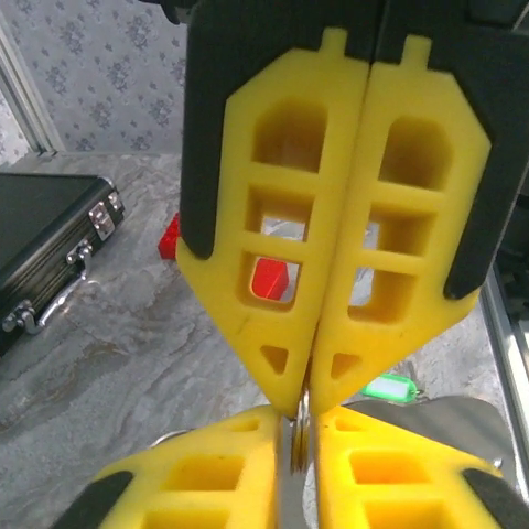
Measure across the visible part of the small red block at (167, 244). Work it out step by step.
Actual size ≈ 4.7 cm
Edge pixels: (165, 259), (171, 220)
Size in pixels = √((171 − 165)² + (259 − 220)²) = 39 px
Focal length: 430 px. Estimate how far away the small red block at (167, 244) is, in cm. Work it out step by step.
Depth = focal length × actual size / size in pixels = 430 × 4.7 / 39 = 51.8 cm
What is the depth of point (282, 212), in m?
0.079
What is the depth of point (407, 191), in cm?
6.6
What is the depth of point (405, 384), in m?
0.345
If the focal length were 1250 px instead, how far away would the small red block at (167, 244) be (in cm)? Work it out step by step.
Depth = focal length × actual size / size in pixels = 1250 × 4.7 / 39 = 150.6 cm
